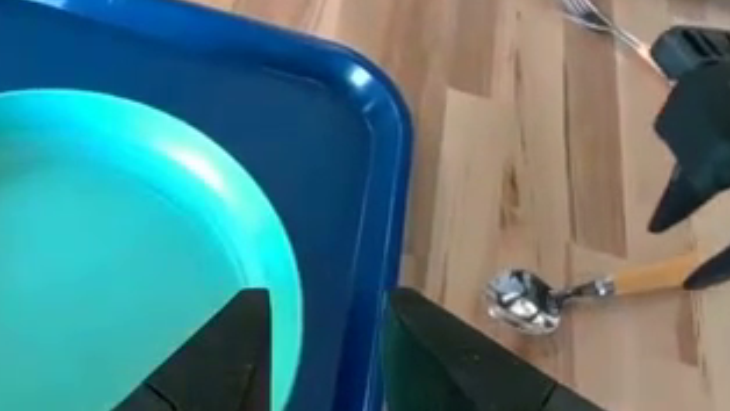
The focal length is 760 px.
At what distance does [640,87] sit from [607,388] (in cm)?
26.1

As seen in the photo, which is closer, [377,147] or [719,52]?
[719,52]

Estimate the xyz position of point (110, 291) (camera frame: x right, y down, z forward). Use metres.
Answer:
(-0.138, 0.047, 0.394)

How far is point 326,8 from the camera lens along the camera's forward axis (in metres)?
0.567

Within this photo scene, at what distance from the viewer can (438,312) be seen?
0.098 meters

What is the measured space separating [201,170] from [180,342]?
99 millimetres

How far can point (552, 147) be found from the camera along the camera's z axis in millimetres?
557

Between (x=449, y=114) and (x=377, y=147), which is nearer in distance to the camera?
(x=377, y=147)

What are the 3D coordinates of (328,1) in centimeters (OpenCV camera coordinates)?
(-2.9, -15.5, 57.1)

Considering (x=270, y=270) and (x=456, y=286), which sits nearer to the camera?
(x=270, y=270)

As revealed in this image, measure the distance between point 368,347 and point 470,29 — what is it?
29.3 centimetres

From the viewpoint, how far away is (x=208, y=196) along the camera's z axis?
427 mm

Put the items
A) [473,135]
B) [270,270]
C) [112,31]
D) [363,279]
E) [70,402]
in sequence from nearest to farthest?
1. [70,402]
2. [270,270]
3. [363,279]
4. [112,31]
5. [473,135]

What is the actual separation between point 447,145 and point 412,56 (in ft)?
0.262

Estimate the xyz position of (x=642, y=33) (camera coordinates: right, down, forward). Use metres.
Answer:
(0.226, -0.143, 0.654)

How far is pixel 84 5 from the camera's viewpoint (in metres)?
0.491

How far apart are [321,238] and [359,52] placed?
139mm

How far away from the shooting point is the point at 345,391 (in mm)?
409

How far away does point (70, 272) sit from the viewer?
0.393 metres

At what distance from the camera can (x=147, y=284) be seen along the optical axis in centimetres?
40.2

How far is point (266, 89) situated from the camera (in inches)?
20.08

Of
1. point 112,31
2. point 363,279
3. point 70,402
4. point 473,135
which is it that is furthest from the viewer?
point 473,135

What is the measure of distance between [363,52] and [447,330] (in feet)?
1.569
